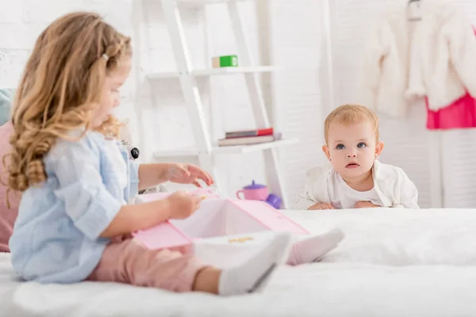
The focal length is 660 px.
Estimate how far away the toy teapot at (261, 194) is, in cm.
309.4
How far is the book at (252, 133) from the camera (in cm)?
291.8
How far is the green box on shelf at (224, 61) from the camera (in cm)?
287.3
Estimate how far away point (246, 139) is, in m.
2.90
